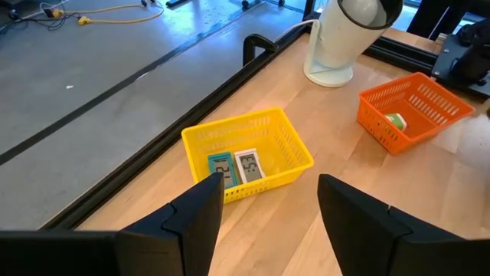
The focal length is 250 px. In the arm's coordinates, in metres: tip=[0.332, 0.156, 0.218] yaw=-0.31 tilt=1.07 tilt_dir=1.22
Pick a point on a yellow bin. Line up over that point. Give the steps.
Yellow bin: at (261, 129)
Spot straight below the gripper: below the picture
Offset right in the picture ≈ 0.023 m
Offset up in the picture ≈ 0.215 m
Picture right, in the arm's axes = (cos(yaw), sin(yaw)) = (cos(-0.31), sin(-0.31)) = (0.952, -0.305)
Picture up, in the arm's axes = (-sin(yaw), cos(yaw)) = (0.305, 0.952)
Move = offset right × picture right + offset up × picture up = 0.023 × (0.952, -0.305) + 0.215 × (0.305, 0.952) = (0.087, 0.198) m
New position = tip + move = (0.332, 0.156) + (0.087, 0.198) = (0.419, 0.354) m
Length of the move = √(0.087² + 0.198²) = 0.216 m
Lined up before moving (within 0.02 m)? 0.216 ≥ 0.02, so no
